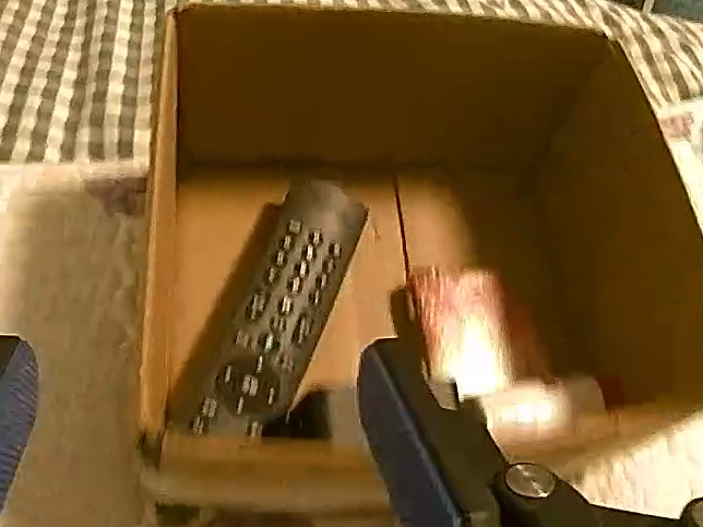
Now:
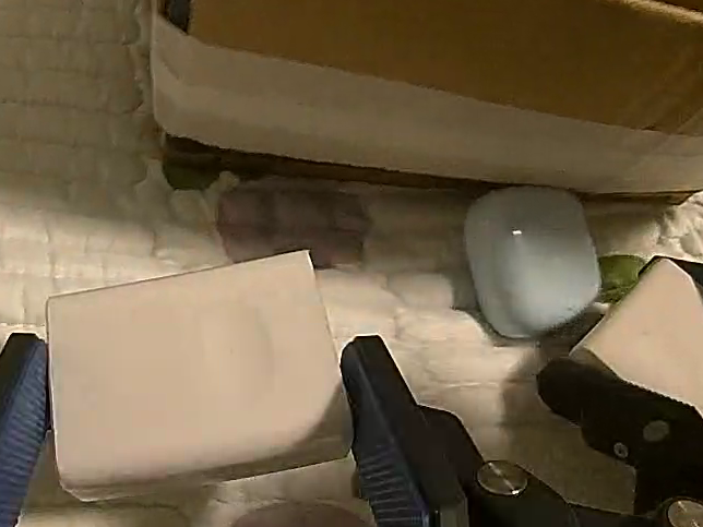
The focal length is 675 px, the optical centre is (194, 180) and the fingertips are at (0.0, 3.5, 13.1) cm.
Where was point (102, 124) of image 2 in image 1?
[108, 479]
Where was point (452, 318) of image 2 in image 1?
out of view
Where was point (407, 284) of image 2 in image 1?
out of view
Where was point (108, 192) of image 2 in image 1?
out of view
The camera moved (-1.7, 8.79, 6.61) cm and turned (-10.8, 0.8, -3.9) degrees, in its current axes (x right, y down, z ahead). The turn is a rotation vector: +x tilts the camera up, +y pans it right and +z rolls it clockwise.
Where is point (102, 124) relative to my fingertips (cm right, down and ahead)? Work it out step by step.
Same point in image 1: (108, 479)
Lens distortion: too large to triangulate
Depth: about 20.6 cm
Right of the camera = (x - centre x) * depth / focal length = (102 - 194) * 20.6 / 675 = -2.8 cm
Down from the camera = (y - centre y) * depth / focal length = (124 - 180) * 20.6 / 675 = -1.7 cm
From the fingertips = (right, down, depth) - fingertips = (-2.8, -1.7, 20.6) - (0.0, 3.5, 13.1) = (-2.8, -5.2, 7.5) cm
If I closed now, would that point be between the fingertips? no
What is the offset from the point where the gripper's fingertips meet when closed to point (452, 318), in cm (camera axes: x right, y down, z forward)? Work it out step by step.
Same point in image 1: out of view, so can't triangulate
Depth: about 18.8 cm
Right of the camera: about 7.7 cm
Down from the camera: about 4.1 cm
From the fingertips = (right, down, depth) - fingertips = (7.7, 4.1, 18.8) - (0.0, 3.5, 13.1) = (7.7, 0.6, 5.7) cm
If I closed now, would that point be between the fingertips? no
